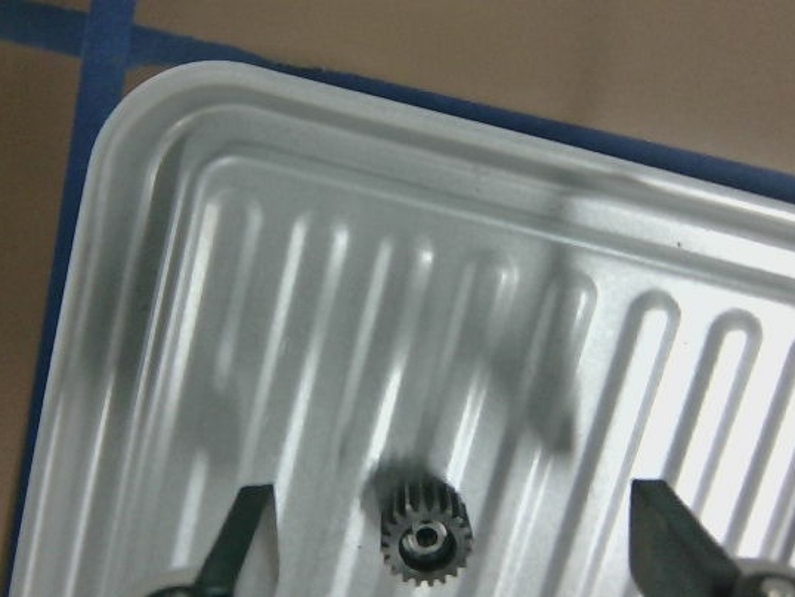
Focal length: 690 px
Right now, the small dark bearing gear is 0.8cm from the gripper tips.
